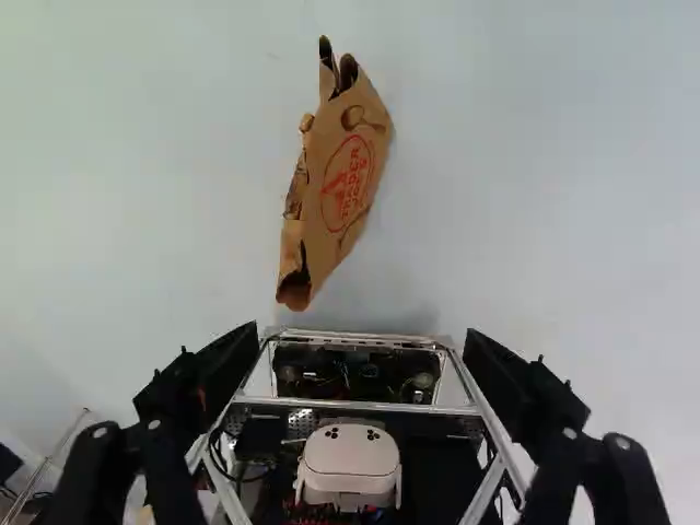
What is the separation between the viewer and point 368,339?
76.3 centimetres

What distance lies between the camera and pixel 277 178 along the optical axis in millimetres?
645

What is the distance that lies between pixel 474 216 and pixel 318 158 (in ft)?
1.55

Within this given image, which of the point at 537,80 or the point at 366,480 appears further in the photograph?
the point at 537,80

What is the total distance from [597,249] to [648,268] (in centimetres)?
18.0

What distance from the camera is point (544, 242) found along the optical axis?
694 mm

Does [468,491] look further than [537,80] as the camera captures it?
No

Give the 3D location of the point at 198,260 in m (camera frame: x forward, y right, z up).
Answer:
(0.734, -0.457, 0.038)

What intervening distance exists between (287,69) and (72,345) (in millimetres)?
1118

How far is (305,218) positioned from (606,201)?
770 millimetres

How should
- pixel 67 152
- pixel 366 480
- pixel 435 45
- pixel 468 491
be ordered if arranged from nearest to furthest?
pixel 366 480 < pixel 468 491 < pixel 435 45 < pixel 67 152

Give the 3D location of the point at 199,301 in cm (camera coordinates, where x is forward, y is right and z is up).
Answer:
(78.6, -48.6, -8.2)

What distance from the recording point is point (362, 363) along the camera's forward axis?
75.2 cm

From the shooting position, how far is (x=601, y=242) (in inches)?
27.24

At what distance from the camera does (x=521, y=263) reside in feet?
2.36

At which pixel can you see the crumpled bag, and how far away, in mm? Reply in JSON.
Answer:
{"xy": [343, 179], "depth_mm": 440}

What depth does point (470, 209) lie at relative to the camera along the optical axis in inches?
26.20

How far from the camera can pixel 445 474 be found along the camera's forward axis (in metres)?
0.48
